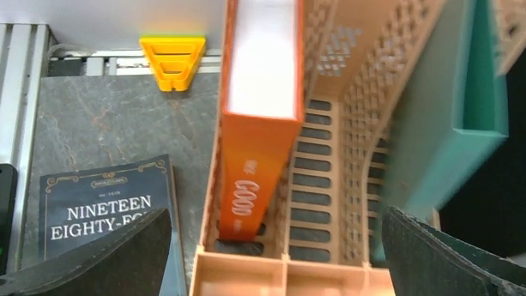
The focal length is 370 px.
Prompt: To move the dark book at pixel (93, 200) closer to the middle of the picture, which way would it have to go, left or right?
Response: right

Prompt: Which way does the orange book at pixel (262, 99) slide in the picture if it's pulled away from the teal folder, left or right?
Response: left

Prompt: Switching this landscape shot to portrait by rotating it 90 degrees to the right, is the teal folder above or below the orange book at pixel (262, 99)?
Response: below

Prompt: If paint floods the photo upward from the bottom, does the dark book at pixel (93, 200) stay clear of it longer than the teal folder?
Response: no

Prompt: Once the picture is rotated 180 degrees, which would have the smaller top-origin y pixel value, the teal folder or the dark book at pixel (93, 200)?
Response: the dark book

